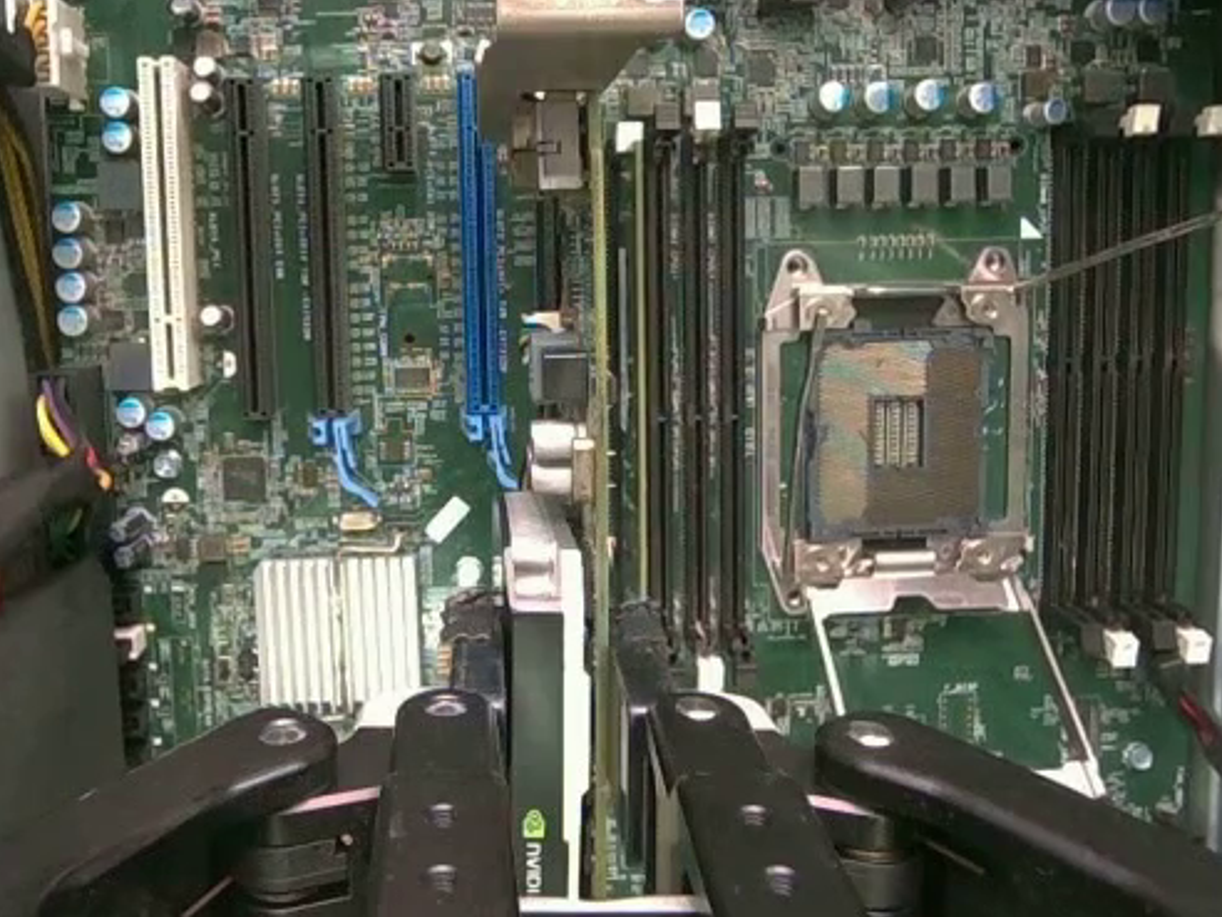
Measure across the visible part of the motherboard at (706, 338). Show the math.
Physical size ≈ 31.6 cm
Edge pixels: (65, 345), (1200, 333)
Size in pixels = √((1200 - 65)² + (345 - 333)²) = 1135 px
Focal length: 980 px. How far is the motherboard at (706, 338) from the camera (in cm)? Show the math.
Distance = focal length × physical size / size in pixels = 980 × 31.6 / 1135 = 27.3 cm
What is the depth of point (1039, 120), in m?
0.27
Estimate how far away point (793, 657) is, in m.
0.28
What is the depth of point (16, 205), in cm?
24.5
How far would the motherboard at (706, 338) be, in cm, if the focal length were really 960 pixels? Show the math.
Distance = focal length × physical size / size in pixels = 960 × 31.6 / 1135 = 26.7 cm
